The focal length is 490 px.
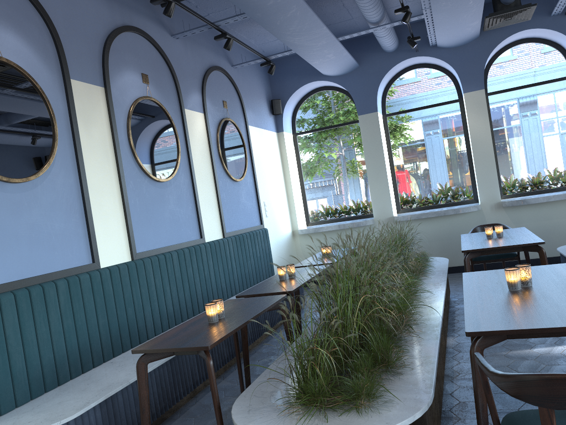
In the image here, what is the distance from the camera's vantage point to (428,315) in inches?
140

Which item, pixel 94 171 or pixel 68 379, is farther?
pixel 94 171

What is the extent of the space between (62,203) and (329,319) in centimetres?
223

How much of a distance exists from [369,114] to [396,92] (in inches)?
29.0

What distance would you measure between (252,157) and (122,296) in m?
3.55

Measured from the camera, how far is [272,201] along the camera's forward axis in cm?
769

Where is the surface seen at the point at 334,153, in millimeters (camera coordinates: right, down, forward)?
(906, -1042, 8593)

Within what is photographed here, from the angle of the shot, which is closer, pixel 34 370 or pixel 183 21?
pixel 34 370

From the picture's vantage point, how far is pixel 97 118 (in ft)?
13.6

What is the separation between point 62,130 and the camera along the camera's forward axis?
12.3 ft

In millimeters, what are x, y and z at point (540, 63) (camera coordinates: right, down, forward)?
(3909, -2258, 7431)

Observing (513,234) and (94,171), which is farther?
(513,234)

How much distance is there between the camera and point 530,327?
2.04 meters

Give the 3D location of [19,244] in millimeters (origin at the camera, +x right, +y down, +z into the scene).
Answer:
(-1745, 211, 3248)

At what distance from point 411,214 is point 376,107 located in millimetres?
1806

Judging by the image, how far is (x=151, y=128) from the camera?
4.84 metres

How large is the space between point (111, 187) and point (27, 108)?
960 millimetres

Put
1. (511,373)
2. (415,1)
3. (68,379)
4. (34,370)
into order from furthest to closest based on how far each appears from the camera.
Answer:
(415,1) > (68,379) > (34,370) > (511,373)

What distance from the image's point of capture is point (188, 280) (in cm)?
497

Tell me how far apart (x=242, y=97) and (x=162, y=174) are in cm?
265

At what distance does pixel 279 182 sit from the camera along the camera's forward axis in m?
8.12

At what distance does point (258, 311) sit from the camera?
3.24 m

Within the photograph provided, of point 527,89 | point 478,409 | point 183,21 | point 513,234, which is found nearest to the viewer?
point 478,409
